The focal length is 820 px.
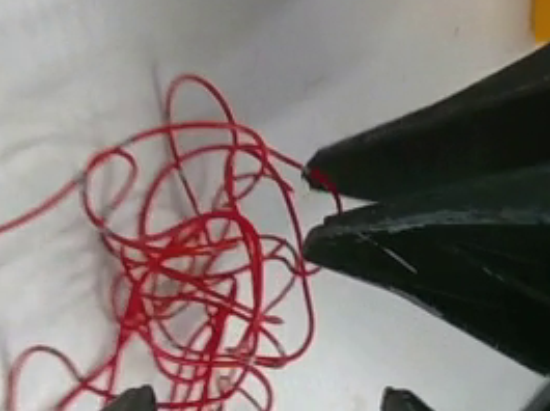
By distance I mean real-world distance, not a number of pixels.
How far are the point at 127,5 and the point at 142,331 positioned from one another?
9.2 cm

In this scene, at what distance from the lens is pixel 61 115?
207mm

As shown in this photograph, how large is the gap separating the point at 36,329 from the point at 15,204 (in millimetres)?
35

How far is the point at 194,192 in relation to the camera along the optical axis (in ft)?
0.808

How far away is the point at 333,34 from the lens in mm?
276

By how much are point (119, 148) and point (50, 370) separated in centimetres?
6.4

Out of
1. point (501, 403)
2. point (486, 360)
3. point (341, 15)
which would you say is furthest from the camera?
point (501, 403)

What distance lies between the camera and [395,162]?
21.8cm

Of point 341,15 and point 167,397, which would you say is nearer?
point 167,397

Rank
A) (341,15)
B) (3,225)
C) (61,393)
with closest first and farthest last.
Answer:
(3,225), (61,393), (341,15)

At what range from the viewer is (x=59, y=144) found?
0.683 ft

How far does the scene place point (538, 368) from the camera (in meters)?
0.218

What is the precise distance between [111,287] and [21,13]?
3.06 inches

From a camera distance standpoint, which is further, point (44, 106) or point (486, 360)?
point (486, 360)

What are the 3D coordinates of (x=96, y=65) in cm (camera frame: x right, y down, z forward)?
(-4.5, -3.5, 21.1)

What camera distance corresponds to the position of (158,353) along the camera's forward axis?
0.809 feet

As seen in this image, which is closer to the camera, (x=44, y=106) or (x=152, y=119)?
(x=44, y=106)

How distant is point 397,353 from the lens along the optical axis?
36.4 cm

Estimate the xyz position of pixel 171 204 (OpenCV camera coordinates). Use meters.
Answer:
(-0.030, 0.000, 0.240)

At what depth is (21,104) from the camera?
0.198 m

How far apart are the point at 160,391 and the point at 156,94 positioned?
0.093 meters

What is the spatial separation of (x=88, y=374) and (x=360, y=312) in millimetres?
133

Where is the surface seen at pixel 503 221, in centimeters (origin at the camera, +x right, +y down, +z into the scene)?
(5.3, 0.4, 18.9)
